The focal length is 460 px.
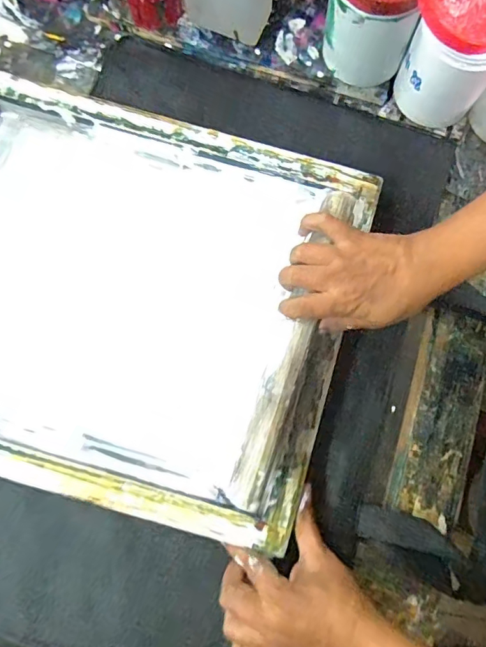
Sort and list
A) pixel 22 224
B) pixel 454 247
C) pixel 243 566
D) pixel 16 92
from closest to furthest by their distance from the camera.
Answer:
pixel 454 247, pixel 243 566, pixel 16 92, pixel 22 224

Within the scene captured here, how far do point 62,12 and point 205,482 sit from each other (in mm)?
621

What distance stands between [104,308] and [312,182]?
0.958 ft

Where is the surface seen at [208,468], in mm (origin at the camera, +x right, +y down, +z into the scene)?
(-34, 155, 538)

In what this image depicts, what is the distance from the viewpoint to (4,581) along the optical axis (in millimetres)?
555

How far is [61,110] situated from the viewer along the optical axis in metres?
0.545

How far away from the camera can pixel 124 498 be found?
49.4 cm

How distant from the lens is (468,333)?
532mm

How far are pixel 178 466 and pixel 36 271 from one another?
29.2 cm

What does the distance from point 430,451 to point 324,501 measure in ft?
0.426

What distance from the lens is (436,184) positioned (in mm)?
559

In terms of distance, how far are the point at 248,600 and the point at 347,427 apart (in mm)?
188

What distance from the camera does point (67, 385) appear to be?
55.3cm

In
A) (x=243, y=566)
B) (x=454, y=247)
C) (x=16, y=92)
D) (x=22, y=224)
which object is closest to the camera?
(x=454, y=247)

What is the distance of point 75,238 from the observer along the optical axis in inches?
23.65

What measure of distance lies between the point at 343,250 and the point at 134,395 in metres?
0.298

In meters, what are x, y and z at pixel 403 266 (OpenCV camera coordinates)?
(0.146, -0.052, 0.406)

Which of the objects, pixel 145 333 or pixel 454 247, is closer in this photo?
pixel 454 247

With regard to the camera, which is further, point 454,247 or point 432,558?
point 432,558

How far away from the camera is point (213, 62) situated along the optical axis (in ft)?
1.883

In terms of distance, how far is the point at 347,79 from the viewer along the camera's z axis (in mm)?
545

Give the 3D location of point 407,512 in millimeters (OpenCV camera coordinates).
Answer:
(180, 202, 513)
